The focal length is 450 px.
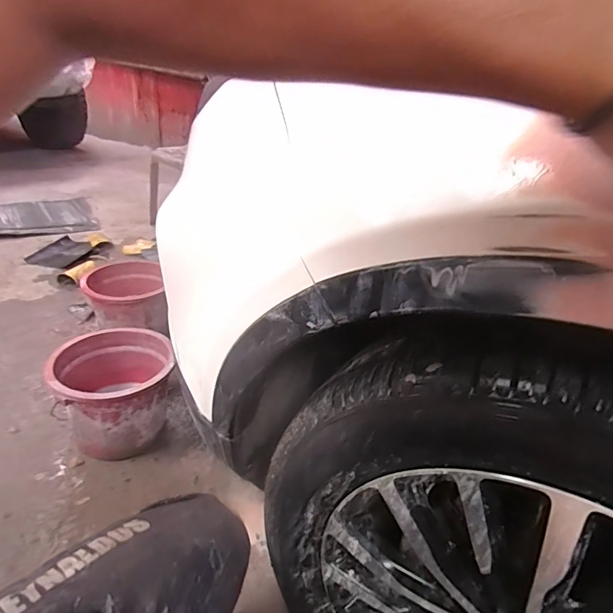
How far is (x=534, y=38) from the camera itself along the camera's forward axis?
0.529 ft

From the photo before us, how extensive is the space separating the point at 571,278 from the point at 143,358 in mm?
1047

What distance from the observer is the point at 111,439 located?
3.285ft

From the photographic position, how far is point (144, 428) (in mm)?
1023

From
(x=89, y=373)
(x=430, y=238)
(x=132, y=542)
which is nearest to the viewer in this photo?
(x=430, y=238)

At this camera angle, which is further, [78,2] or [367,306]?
[367,306]

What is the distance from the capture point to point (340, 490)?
513 mm

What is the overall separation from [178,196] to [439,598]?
667mm

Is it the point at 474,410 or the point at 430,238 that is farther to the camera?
the point at 474,410

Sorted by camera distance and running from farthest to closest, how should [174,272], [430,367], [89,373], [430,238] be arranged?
[89,373]
[174,272]
[430,367]
[430,238]

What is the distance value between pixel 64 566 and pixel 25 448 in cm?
65.4

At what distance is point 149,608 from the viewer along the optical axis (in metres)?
0.475

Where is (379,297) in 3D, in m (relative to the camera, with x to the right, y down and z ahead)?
(0.058, -0.007, 0.354)

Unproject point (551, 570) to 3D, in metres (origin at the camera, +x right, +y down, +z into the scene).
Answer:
(0.214, 0.231, 0.392)

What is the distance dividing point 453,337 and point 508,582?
0.262 m

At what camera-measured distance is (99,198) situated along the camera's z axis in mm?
2616

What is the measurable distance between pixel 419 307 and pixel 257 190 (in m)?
0.485

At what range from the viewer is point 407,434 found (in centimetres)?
42.1

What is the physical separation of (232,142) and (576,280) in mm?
569

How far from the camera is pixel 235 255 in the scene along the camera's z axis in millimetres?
791

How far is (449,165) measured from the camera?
67.4cm

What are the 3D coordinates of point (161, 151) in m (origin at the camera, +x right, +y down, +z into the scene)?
(-0.696, -0.742, 2.150)

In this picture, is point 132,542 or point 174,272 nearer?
point 132,542
